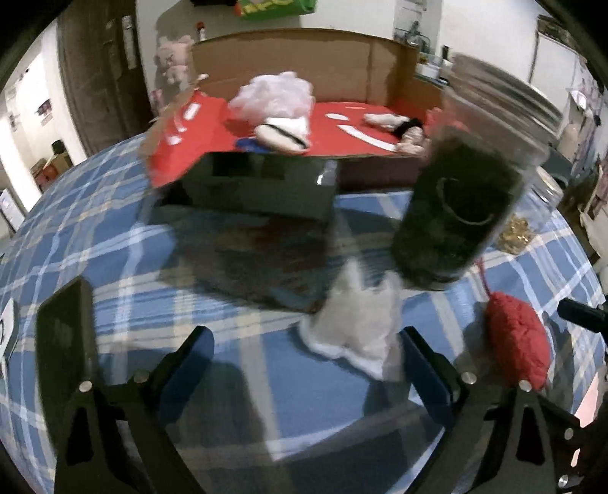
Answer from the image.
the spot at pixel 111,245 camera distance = 5.7 in
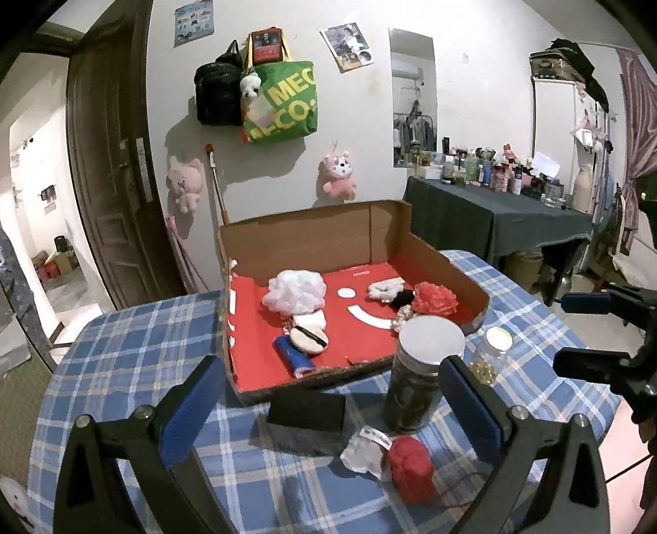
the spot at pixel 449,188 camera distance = 44.5 in
